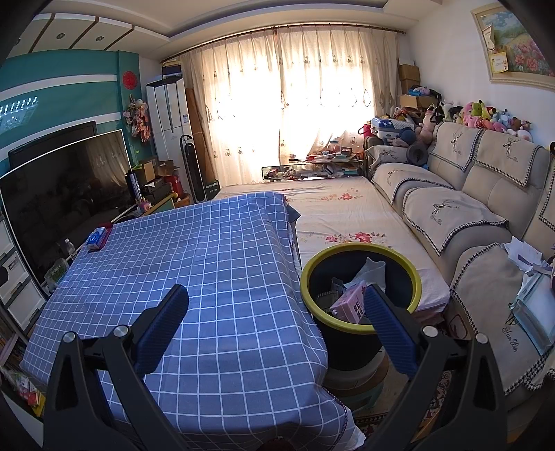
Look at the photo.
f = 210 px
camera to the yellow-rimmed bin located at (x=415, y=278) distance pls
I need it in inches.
About 12.9in

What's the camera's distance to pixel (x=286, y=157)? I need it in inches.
About 110.0in

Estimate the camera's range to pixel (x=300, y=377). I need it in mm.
About 184mm

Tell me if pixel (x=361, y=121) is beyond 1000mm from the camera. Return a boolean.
True

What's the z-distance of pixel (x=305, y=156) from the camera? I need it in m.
About 2.758m

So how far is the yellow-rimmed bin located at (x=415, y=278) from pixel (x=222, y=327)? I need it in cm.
About 33.9cm

